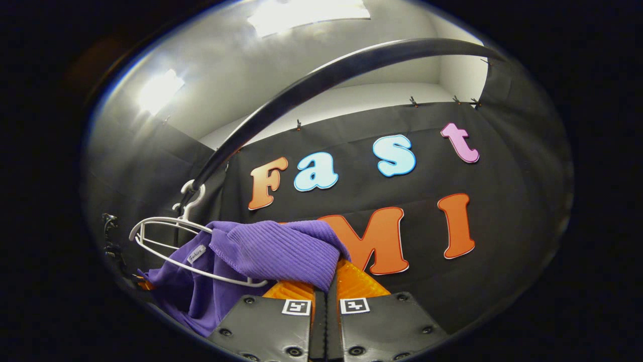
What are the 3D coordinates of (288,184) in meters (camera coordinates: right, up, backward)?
(-0.197, 0.001, -0.901)

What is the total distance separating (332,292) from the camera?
0.257 feet

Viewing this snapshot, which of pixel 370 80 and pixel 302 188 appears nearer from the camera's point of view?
pixel 302 188

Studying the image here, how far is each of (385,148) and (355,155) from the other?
0.534 feet

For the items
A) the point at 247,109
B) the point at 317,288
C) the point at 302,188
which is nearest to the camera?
the point at 317,288

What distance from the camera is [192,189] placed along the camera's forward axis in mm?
263

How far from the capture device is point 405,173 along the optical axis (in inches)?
26.08

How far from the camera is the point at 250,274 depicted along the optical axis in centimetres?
9.3

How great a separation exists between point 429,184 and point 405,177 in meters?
0.119

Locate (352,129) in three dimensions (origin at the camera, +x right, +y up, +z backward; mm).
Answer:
(187, 392, -937)

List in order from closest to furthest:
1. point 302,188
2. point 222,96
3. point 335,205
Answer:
point 335,205 < point 302,188 < point 222,96

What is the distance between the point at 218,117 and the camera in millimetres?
2170

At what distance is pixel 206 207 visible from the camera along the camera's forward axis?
3.126ft

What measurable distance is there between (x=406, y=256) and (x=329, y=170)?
23.27 inches

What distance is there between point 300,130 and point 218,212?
945mm

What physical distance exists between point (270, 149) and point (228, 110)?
1889mm

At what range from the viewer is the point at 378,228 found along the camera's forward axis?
593 millimetres

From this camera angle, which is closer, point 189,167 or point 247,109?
point 189,167

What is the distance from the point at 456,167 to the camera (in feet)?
1.877

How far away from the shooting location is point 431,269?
0.433m

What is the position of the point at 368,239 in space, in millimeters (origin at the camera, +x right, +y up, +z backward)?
(181, -245, -587)

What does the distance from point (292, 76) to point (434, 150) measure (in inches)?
77.37

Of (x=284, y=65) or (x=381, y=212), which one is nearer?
(x=381, y=212)
